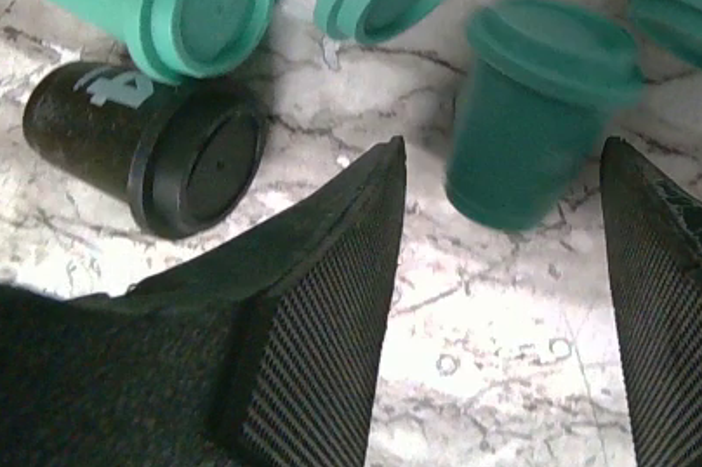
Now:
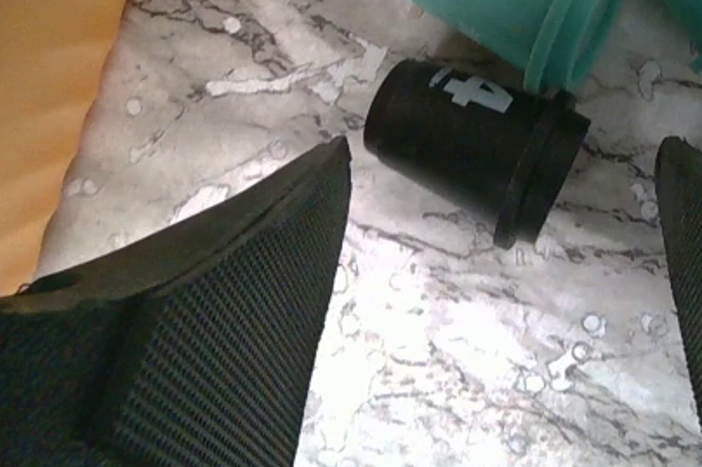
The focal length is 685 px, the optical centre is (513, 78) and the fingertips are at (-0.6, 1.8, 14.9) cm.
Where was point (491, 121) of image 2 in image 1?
[126, 118]
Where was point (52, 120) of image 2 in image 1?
out of view
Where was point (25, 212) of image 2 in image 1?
out of view
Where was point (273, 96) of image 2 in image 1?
out of view
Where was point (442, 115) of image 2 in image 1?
[81, 117]
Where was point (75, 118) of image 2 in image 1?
out of view
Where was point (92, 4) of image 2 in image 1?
out of view
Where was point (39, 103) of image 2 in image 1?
out of view
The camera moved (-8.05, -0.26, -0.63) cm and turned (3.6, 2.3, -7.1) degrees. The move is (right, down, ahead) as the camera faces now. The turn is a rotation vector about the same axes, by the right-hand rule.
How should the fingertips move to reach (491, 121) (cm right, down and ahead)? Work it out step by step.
Same point in image 1: (126, 118)
Lens distortion: small
Corrected for the turn = (126, 118) rotated by (-3.6, -2.3, 7.1) degrees = (83, 111)
Disparity in x = 83 - 491 = -408 px
Pixels from centre = 83 - 513 = -430 px
Depth = (focal length · move right - pixels from centre · move ahead) / disparity = (685 · (-8.05) - (-430) · (-0.63)) / (-408) = (-5514.25 - 270.9) / (-408) = -5785.15 / (-408) = 14.2 cm
Right of the camera = (x - centre x) · depth / focal length = (491 - 513) · 14.2 / 685 = -0.5 cm
Down from the camera = (y - centre y) · depth / focal length = (121 - 78) · 14.2 / 685 = 0.9 cm
From the fingertips = (right, down, depth) - fingertips = (-0.5, 0.9, 14.2) - (-0.6, 1.8, 14.9) = (0.1, -0.9, -0.7) cm
Between the fingers? maybe
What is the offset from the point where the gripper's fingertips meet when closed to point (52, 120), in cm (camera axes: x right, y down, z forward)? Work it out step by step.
Same point in image 1: out of view, so can't triangulate
Depth by eye ≈ 15.2 cm
Right of the camera = (x - centre x) · depth / focal length = (52 - 513) · 15.2 / 685 = -10.2 cm
Down from the camera = (y - centre y) · depth / focal length = (120 - 78) · 15.2 / 685 = 0.9 cm
From the fingertips = (right, down, depth) - fingertips = (-10.2, 0.9, 15.2) - (-0.6, 1.8, 14.9) = (-9.6, -0.9, 0.3) cm
Between the fingers? no
